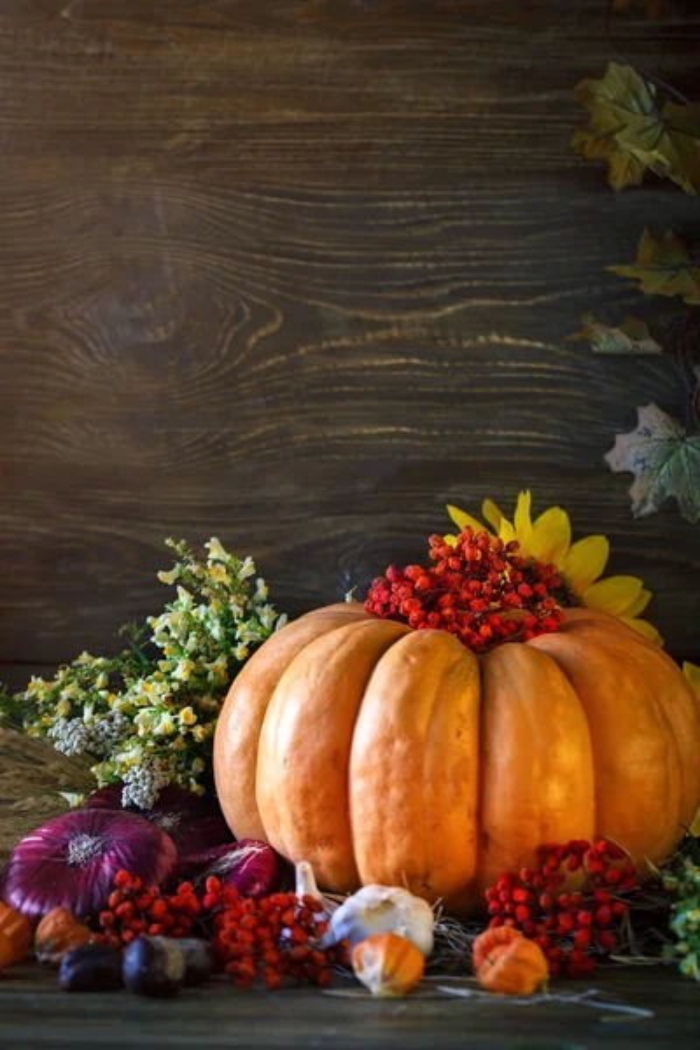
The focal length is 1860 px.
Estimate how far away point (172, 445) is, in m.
1.150
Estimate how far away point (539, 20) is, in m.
1.112
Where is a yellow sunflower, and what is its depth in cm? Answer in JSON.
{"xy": [567, 559], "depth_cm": 109.6}
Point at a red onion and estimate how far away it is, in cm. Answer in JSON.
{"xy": [175, 816], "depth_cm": 97.5}
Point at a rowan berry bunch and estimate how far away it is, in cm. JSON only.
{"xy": [471, 592], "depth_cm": 91.8}
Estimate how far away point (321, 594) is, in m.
1.157
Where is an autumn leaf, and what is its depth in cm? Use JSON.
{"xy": [618, 336], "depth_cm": 111.3}
